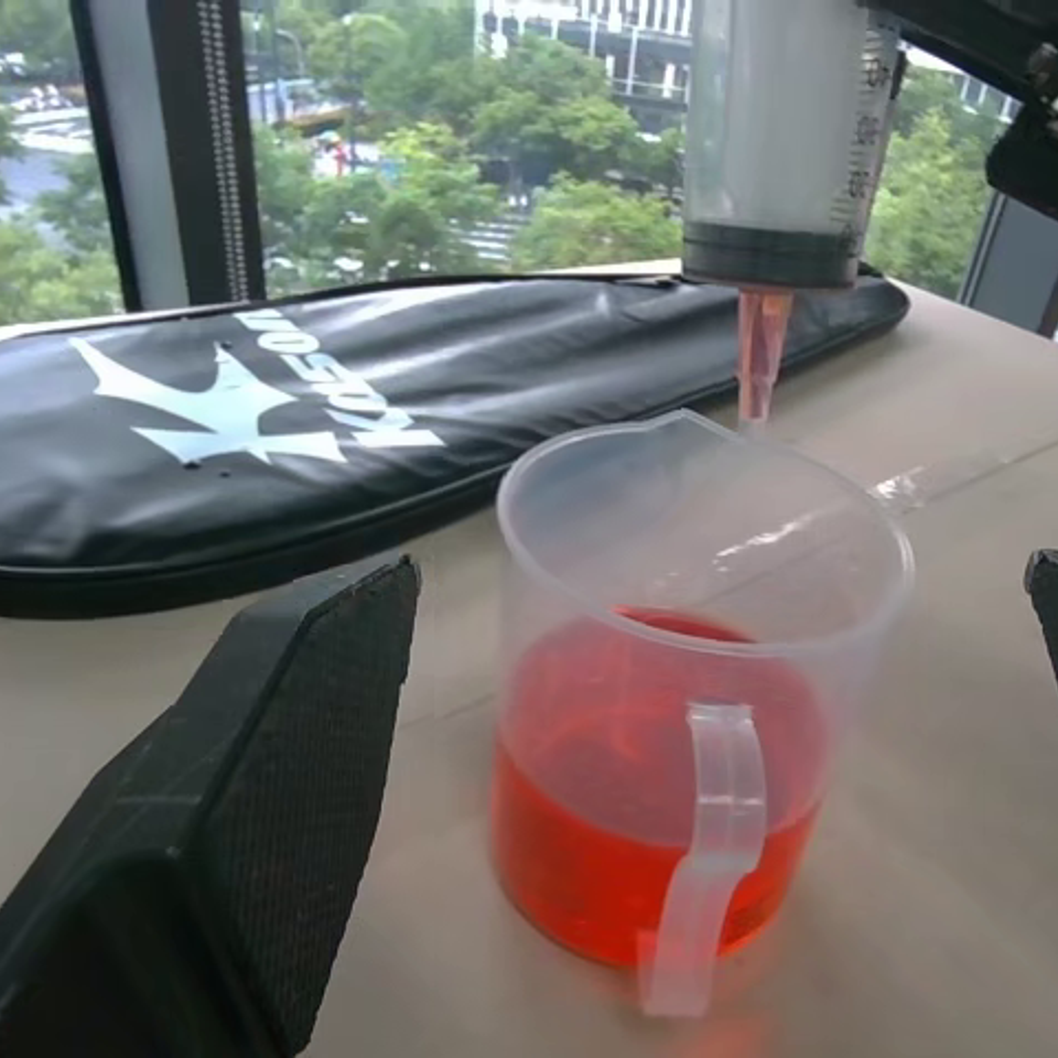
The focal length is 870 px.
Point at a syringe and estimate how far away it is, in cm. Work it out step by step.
Location: (790, 135)
Opposite edges: (686, 204), (867, 214)
Size in the image = √((867 - 686)² + (214 - 204)²) = 181 px
Real size ≈ 4.7 cm
Distance = focal length × real size / size in the image = 870 × 4.7 / 181 = 22.6 cm
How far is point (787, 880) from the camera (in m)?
0.207
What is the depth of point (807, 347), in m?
0.530
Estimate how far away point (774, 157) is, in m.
0.213
